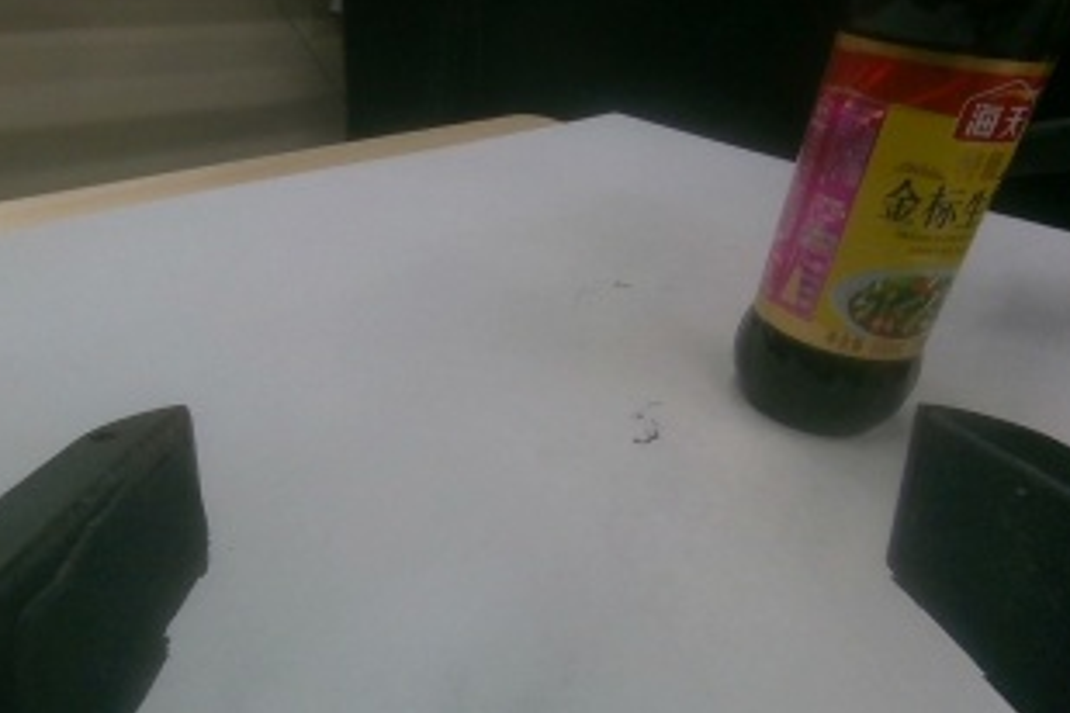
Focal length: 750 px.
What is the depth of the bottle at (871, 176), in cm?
23.1
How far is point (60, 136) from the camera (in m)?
1.39
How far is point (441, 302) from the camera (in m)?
0.35
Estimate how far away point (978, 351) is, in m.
0.35
